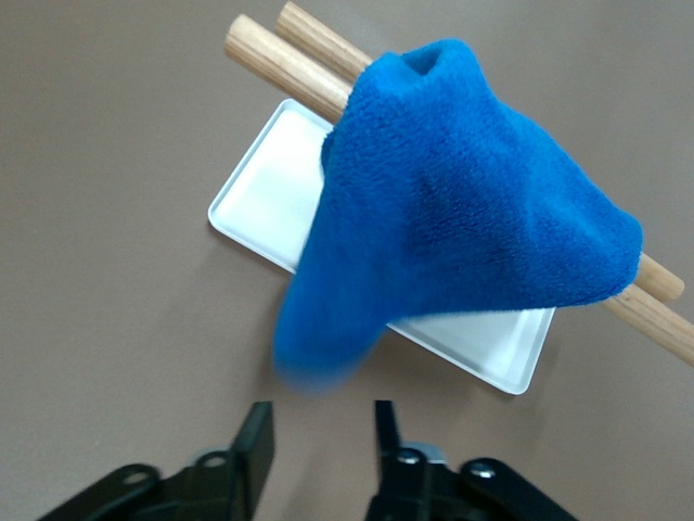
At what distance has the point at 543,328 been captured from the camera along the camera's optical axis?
0.989 feet

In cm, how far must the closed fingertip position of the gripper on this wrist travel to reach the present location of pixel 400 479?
6.3

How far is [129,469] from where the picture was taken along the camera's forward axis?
4.27 inches

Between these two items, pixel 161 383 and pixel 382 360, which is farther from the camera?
pixel 382 360

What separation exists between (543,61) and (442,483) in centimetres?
37.7

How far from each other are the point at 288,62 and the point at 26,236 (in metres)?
0.193

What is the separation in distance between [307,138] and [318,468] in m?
0.211

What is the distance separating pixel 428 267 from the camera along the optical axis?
169mm

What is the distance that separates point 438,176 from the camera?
143 millimetres

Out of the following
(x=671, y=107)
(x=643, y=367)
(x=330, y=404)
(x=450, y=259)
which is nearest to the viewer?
(x=450, y=259)

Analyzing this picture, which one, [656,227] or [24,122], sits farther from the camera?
[656,227]

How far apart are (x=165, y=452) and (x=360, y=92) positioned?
8.32 inches

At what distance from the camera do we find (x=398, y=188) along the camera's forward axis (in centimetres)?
14.4

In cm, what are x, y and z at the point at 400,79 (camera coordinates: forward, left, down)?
(14.3, -1.7, -6.3)

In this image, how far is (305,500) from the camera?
241 millimetres

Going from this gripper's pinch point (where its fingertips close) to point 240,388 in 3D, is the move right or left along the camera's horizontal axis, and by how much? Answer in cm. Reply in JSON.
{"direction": "left", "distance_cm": 5.4}

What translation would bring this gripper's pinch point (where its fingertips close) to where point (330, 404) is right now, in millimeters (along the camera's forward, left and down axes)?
(92, 2, 23)

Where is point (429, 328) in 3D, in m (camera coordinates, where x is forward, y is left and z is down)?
(0.280, -0.053, 0.042)

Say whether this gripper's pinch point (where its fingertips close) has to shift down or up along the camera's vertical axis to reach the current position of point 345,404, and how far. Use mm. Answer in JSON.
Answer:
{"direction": "down", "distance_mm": 23}

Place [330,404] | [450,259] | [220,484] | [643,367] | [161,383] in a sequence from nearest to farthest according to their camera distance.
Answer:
[220,484] → [450,259] → [161,383] → [330,404] → [643,367]

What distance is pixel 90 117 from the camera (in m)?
0.259

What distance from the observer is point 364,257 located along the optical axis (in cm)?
16.9

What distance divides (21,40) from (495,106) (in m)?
0.290

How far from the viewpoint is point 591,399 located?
30.2 cm

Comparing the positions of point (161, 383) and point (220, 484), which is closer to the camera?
point (220, 484)

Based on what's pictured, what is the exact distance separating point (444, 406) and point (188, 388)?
0.159 m

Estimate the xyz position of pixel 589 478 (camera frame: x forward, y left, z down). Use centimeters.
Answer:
(28.8, -16.5, 14.7)
